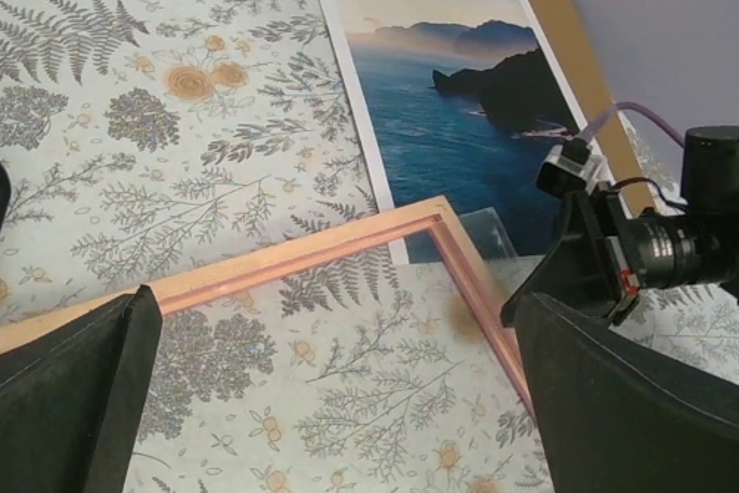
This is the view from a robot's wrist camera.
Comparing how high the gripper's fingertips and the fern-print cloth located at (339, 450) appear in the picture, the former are higher.
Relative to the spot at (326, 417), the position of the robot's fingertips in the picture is higher.
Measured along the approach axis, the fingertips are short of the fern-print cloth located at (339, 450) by 79 mm.
